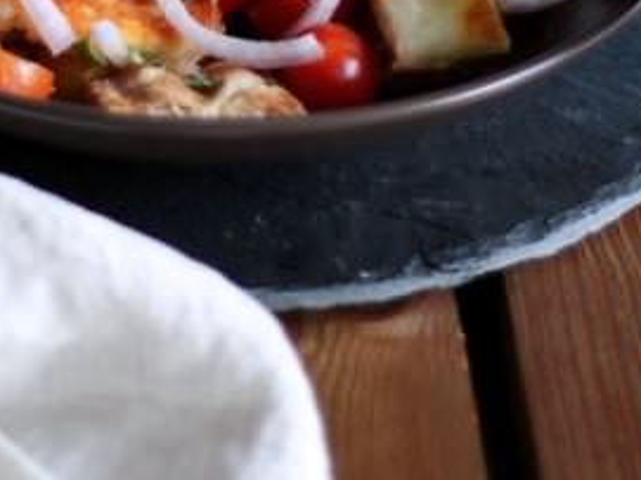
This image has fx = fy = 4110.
The range from the camera to the grilled pita bread piece at 190,98 is 87 cm.
From the spot at 393,273 to the grilled pita bread piece at 190,98 it is 6 cm.
In camera coordinates, the spot at 249,5 has a depth of 91 cm.
Measured from the camera, the spot at 370,225 is 88 cm away.
The vector from the spot at 441,284 to the spot at 249,5 has a length of 8 cm.
